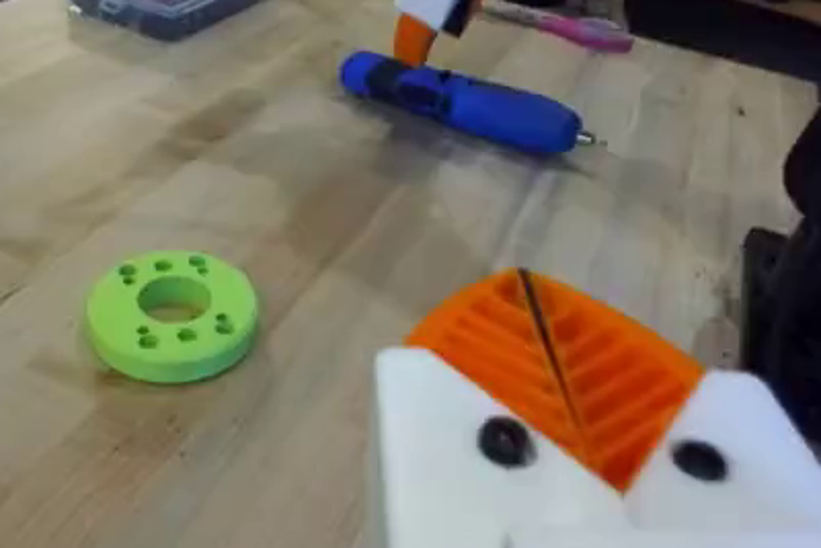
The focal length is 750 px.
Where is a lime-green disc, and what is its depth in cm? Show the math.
Pixel: (173, 302)
Edges: (87, 317), (257, 317)
Size in the image = 257 - 87 = 170 px
True size ≈ 8.6 cm
Depth = focal length · true size / size in the image = 750 · 8.6 / 170 = 37.9 cm
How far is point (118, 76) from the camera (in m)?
0.63
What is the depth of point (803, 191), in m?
0.40
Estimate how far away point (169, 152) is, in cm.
54.7
